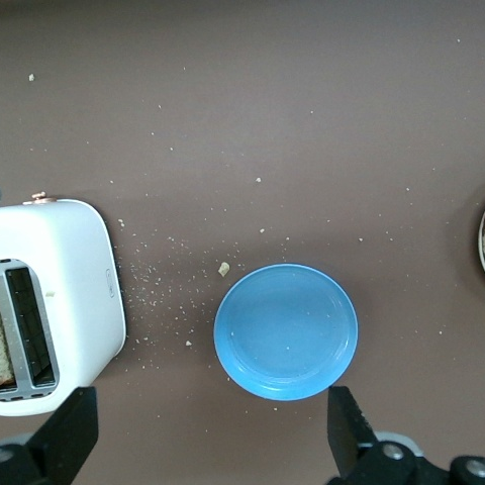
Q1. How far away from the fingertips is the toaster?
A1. 0.296 metres

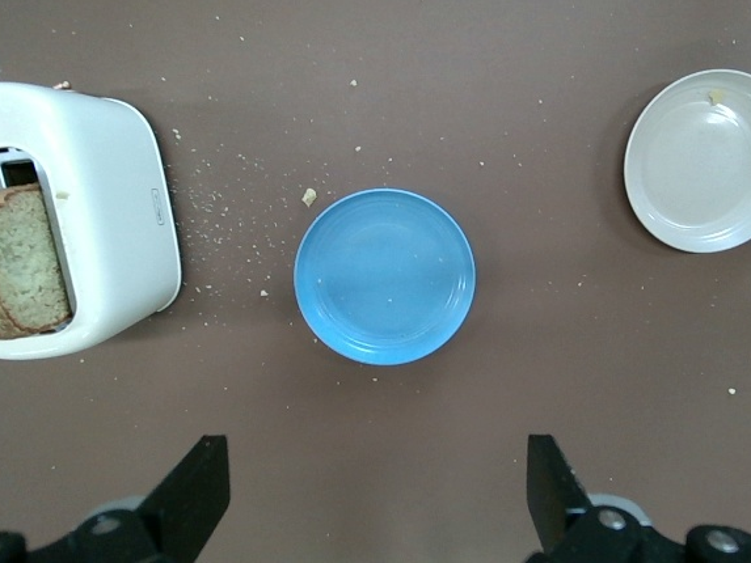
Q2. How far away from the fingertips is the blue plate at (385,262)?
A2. 0.412 metres

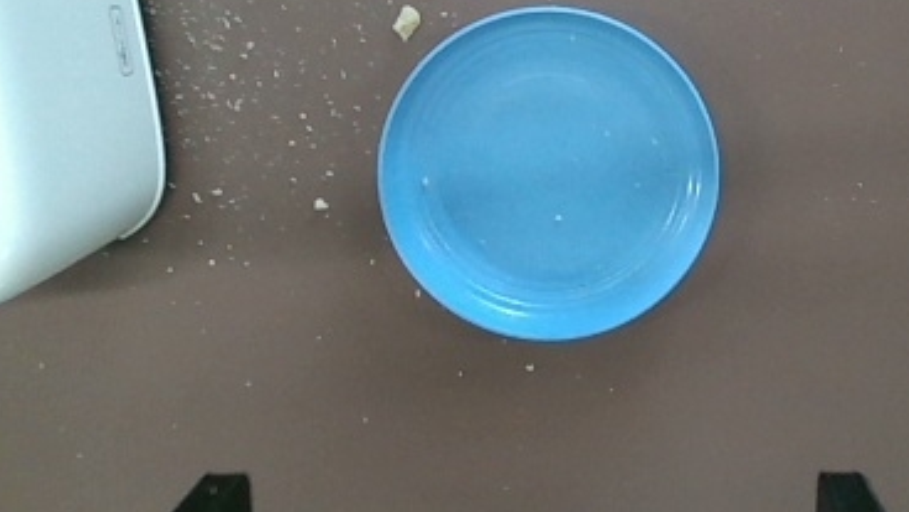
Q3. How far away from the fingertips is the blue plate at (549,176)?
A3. 0.414 metres

